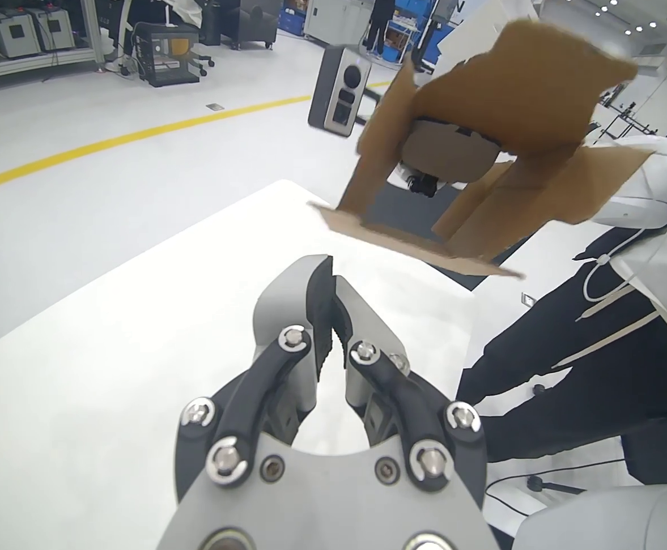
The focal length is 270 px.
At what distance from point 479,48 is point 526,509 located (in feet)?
4.603

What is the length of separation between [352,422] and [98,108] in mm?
2648

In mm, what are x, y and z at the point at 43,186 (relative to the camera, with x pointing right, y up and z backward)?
(-1496, 458, -1275)

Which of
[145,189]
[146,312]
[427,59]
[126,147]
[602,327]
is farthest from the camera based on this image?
[427,59]

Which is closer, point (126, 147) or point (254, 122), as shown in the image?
point (126, 147)

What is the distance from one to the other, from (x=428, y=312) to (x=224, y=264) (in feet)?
1.398

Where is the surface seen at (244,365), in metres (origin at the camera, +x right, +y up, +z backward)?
(-0.135, -0.137, -0.405)

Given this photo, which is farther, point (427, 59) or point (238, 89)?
point (427, 59)

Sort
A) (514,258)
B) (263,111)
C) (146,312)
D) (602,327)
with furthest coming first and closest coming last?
1. (263,111)
2. (514,258)
3. (602,327)
4. (146,312)

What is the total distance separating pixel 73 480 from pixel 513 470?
4.840ft

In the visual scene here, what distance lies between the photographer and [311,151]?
7.443ft

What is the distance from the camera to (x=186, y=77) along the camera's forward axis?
7.979 feet

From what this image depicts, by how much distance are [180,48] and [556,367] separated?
3.382m

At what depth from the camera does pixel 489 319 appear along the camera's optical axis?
1629 mm

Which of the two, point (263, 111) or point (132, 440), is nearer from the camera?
point (132, 440)

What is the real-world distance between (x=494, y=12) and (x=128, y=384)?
1310 mm

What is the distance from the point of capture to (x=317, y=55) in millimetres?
4442

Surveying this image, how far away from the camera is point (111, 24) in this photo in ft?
6.682

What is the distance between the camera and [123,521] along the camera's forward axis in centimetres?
25.8

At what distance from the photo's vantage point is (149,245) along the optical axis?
1272 millimetres

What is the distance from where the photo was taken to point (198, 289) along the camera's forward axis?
0.462m

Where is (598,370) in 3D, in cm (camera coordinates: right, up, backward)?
(56.7, -20.3, -54.4)

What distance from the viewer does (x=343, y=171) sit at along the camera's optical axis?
2243 mm
